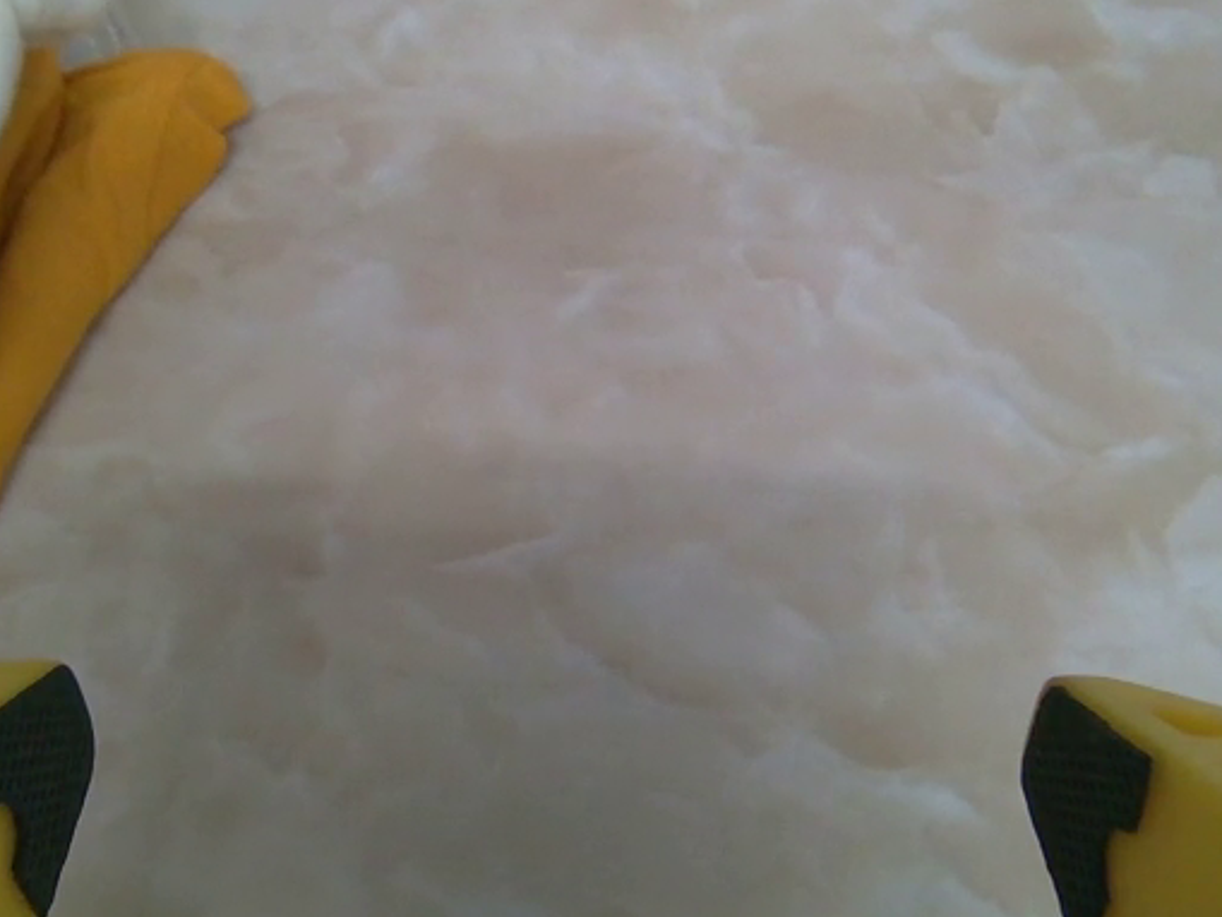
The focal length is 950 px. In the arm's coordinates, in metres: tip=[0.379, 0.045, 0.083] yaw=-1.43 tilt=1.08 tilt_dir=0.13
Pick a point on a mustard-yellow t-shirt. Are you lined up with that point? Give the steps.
Mustard-yellow t-shirt: pixel (61, 246)
Going straight down, the gripper lands at: (542, 842)
Offset right in the picture: about -0.101 m
Offset up in the picture: about 0.106 m
Picture right, in the arm's axes = (cos(yaw), sin(yaw)) = (cos(-1.43), sin(-1.43)) = (0.140, -0.990)
Picture up, in the arm's axes = (-sin(yaw), cos(yaw)) = (0.990, 0.140)
Move = offset right * picture right + offset up * picture up = -0.101 * (0.140, -0.990) + 0.106 * (0.990, 0.140) = (0.091, 0.115) m
New position = tip + move = (0.379, 0.045) + (0.091, 0.115) = (0.470, 0.160) m
Length of the move = sqrt(0.091^2 + 0.115^2) = 0.147 m
Lined up (within 0.02 m)? 0.147 >= 0.02, so no
